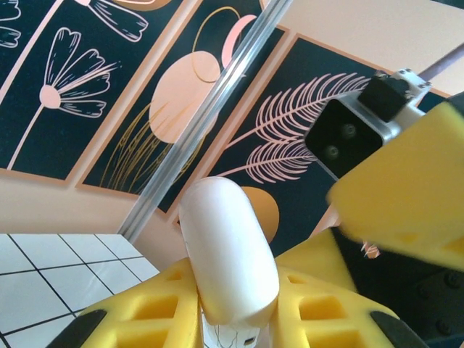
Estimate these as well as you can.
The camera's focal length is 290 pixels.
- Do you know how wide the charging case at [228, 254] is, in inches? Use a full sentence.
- Width-wise, the charging case at [228, 254] comes in at 0.8 inches.
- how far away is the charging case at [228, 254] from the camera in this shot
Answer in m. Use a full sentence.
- From the lens, the charging case at [228, 254] is about 0.067 meters away.
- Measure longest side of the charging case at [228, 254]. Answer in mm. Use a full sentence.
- The real-world length of the charging case at [228, 254] comes to approximately 40 millimeters.
